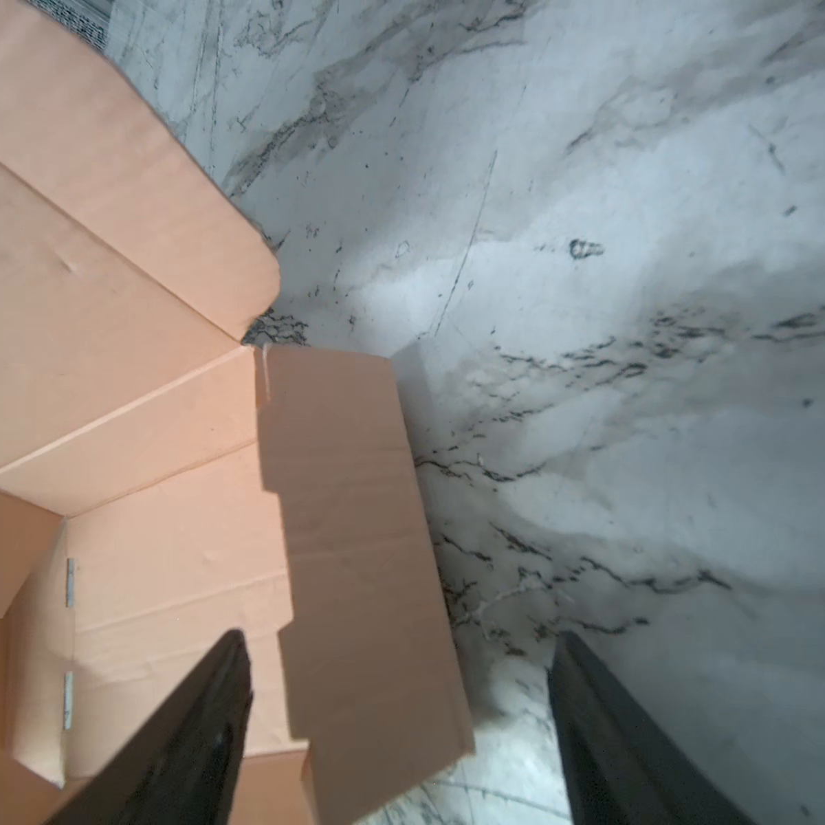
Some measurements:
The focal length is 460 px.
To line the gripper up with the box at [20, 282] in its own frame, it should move 8.8cm left and 6.3cm up.
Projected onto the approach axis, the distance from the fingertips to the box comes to 4.1cm.
